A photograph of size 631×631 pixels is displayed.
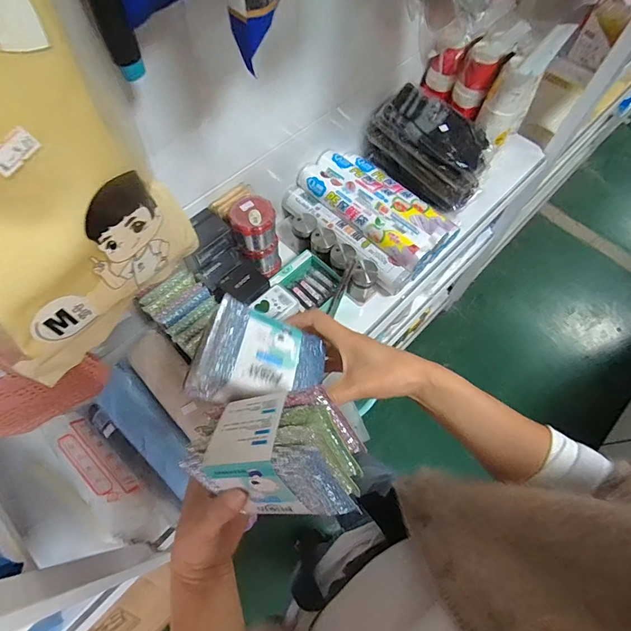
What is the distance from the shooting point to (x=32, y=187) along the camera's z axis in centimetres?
18.3

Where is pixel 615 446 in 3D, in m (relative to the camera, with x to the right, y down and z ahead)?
(0.953, 0.417, 1.223)

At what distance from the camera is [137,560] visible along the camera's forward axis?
1.601 feet

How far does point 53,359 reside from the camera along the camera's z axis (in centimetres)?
25.5

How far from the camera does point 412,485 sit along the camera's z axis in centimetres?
44.6

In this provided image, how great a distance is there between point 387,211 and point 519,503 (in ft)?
1.762

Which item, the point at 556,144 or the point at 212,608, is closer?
the point at 212,608

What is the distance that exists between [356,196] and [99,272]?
0.570m

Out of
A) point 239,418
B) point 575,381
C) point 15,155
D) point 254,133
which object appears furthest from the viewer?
point 575,381

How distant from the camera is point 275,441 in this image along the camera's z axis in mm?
282

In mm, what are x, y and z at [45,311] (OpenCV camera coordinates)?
(-159, -2, 226)

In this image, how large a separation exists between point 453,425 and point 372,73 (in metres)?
0.684

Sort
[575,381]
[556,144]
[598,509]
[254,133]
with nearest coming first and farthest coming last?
[598,509]
[254,133]
[556,144]
[575,381]

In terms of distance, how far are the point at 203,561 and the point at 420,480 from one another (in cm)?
24.6

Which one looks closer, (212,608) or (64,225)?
(64,225)

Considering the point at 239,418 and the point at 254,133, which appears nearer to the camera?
the point at 239,418

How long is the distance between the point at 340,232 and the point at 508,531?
55.3 cm

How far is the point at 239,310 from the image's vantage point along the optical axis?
0.384m

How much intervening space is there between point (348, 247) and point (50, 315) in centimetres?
52.8

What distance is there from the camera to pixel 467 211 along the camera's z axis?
2.881 feet

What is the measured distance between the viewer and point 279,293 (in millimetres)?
592

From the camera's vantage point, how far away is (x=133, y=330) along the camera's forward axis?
68.4 cm

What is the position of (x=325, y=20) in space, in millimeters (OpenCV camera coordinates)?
(15, -430, 561)
